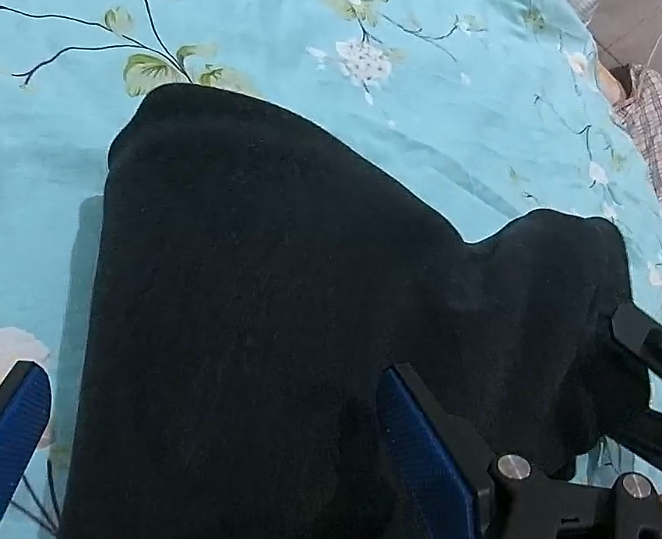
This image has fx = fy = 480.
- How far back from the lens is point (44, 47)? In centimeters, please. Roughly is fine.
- 19 cm
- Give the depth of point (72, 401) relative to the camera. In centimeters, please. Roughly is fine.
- 14 cm
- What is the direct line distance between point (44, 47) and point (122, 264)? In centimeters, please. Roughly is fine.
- 14 cm
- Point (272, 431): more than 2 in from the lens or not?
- yes
